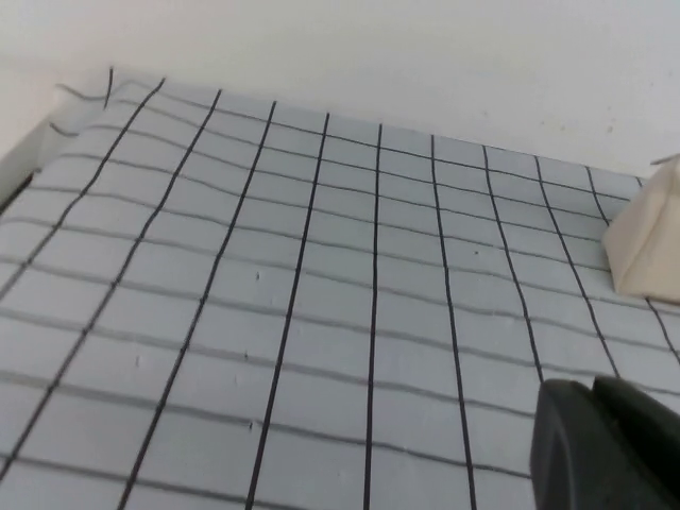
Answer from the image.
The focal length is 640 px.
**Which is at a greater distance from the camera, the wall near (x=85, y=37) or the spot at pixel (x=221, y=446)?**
The wall near (x=85, y=37)

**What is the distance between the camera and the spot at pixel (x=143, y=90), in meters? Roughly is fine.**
Roughly 0.57 meters

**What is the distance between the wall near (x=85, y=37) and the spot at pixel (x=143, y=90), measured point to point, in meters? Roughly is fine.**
Roughly 0.07 meters

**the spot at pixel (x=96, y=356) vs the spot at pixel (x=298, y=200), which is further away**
The spot at pixel (x=298, y=200)

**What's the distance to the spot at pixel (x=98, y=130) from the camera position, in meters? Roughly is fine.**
Roughly 0.50 meters

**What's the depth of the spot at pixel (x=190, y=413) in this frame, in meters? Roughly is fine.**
Roughly 0.29 meters

